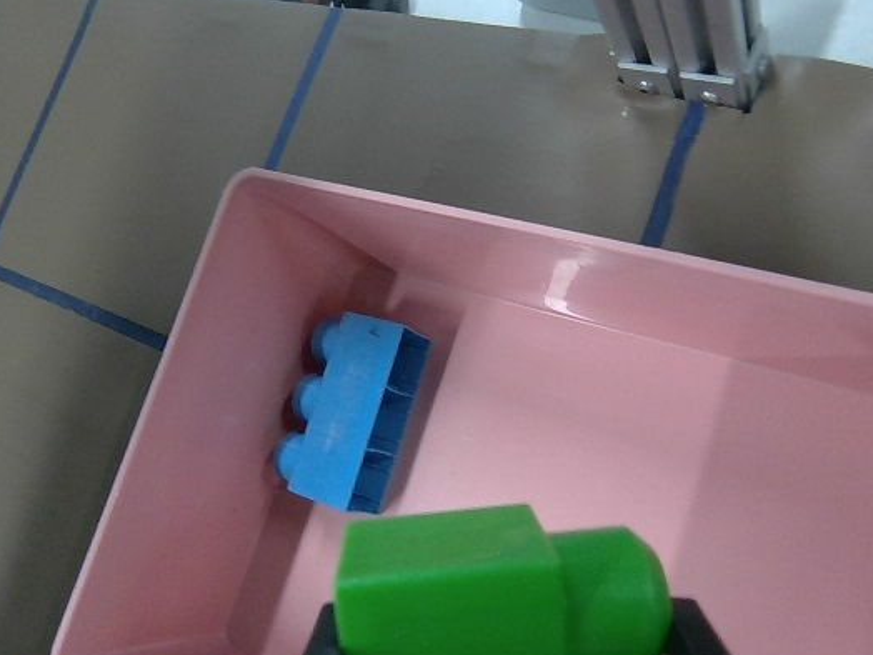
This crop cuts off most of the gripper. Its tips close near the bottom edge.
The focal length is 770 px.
distance from fingertips to the pink box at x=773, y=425 = 8.6 inches
